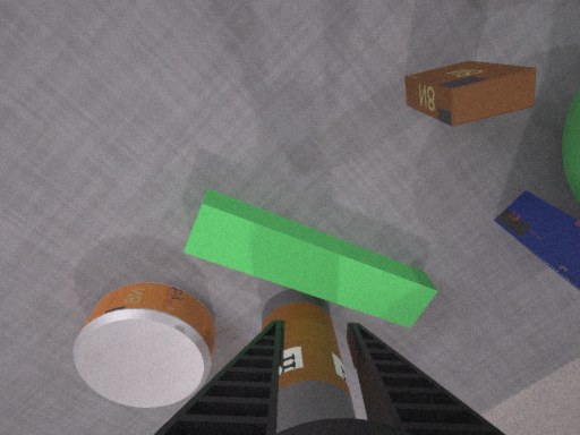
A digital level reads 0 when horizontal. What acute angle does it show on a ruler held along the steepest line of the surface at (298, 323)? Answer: 90 deg
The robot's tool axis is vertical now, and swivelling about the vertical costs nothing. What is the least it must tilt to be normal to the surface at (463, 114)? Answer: 1 deg
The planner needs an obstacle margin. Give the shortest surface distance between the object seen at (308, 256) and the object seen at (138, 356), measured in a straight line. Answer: 3.9cm
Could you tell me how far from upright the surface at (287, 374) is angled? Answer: 0 deg
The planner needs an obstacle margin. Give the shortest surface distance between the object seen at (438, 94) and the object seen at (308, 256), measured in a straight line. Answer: 9.1cm
